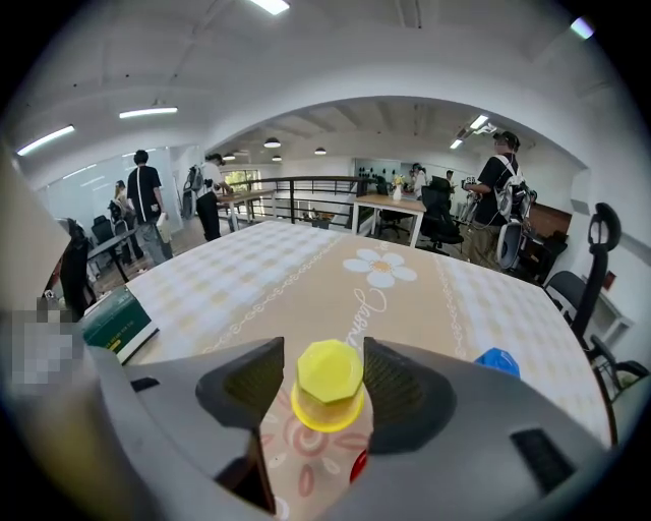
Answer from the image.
**Question:** Guess how far the upside-down yellow cup @ (x=328, y=385) is from the lens. Roughly is fine.
**Answer:** 8 centimeters.

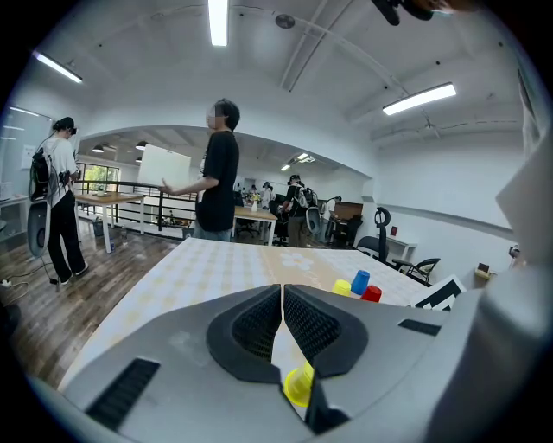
**Question:** Guess how far the point at (x=284, y=143) is from the lens. Roughly is fine.
**Answer:** 219 centimeters.

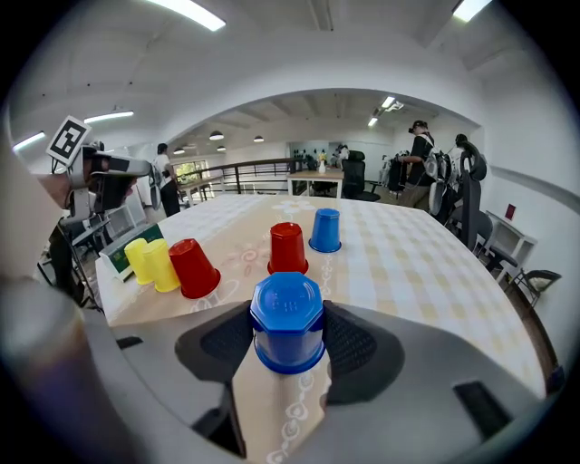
**Question:** Guess how far the tilted red cup @ (x=192, y=268) is from the lens. Roughly is fine.
**Answer:** 17 centimeters.

